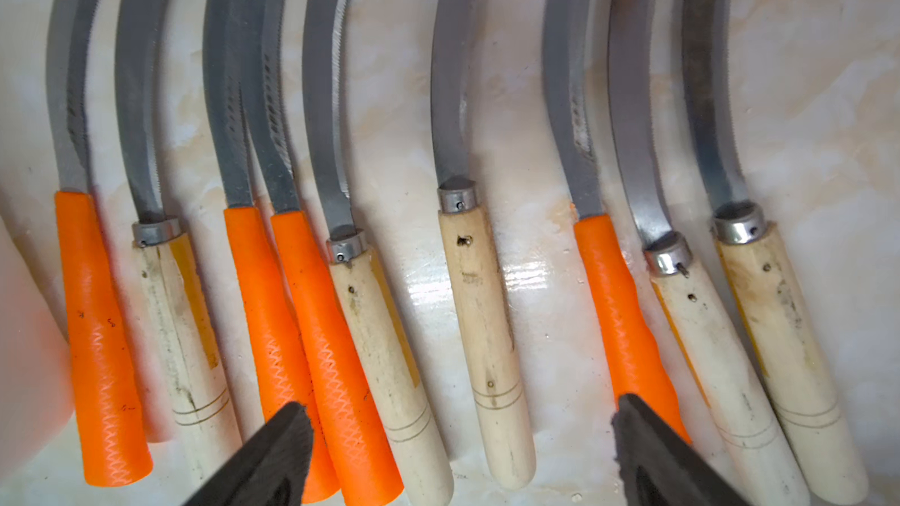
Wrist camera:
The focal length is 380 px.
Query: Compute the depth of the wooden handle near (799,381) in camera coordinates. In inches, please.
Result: 6.2 inches
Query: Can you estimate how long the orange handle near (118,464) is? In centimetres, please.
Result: 14.2 centimetres
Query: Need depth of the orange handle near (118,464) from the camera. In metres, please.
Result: 0.196 metres
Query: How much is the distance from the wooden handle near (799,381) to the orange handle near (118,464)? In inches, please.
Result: 12.8 inches
